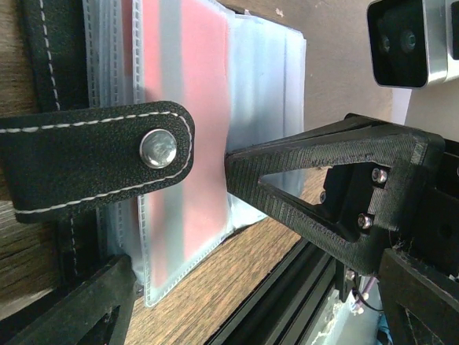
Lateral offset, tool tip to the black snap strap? left 3.6 centimetres
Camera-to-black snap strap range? 6.4 centimetres
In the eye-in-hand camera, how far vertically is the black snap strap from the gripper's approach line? up 4.4 centimetres
